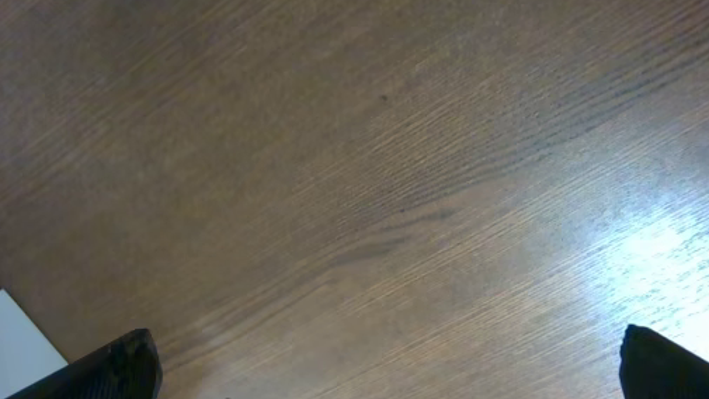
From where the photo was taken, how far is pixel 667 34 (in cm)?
27.0

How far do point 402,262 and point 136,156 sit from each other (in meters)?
0.204

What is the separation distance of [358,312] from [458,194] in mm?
114

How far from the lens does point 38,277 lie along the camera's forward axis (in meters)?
0.366

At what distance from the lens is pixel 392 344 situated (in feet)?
1.124

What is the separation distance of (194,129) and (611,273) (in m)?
0.308

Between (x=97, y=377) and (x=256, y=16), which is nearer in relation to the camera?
(x=97, y=377)

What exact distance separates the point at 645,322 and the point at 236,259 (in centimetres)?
29.8

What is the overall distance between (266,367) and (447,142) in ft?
0.724

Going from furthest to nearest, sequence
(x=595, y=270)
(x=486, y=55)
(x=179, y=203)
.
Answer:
(x=179, y=203)
(x=595, y=270)
(x=486, y=55)

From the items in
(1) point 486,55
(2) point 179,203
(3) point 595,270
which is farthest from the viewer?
(2) point 179,203

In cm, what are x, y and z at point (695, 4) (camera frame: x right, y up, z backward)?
(21.0, 12.0, -26.4)

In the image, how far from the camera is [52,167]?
34.3cm

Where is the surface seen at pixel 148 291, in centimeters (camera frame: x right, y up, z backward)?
(-15.7, -7.0, -35.7)

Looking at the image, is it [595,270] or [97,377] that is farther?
[595,270]

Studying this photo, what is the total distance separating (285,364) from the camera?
1.173ft

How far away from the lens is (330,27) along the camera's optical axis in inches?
11.62

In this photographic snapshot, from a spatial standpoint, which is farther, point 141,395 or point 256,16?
point 256,16

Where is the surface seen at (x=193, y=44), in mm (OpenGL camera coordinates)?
(-108, 105, -309)

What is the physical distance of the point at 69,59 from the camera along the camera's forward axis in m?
0.322

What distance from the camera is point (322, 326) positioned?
0.346m

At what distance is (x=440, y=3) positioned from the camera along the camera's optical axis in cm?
28.3

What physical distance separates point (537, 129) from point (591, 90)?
0.042 metres
